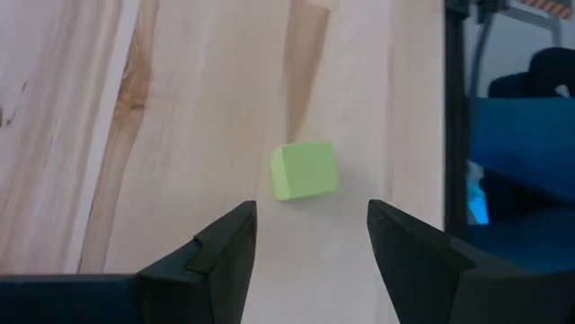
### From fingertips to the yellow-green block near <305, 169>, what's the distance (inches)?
Around 2.0 inches to the yellow-green block near <305, 169>.

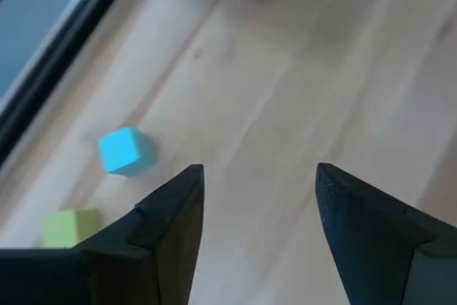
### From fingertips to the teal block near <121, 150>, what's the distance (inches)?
Around 7.1 inches to the teal block near <121, 150>.

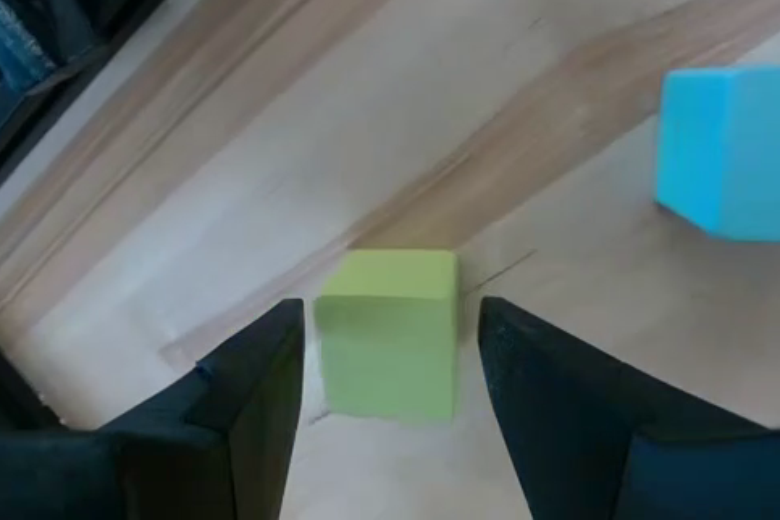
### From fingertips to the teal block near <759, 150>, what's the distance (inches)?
Around 2.8 inches to the teal block near <759, 150>.

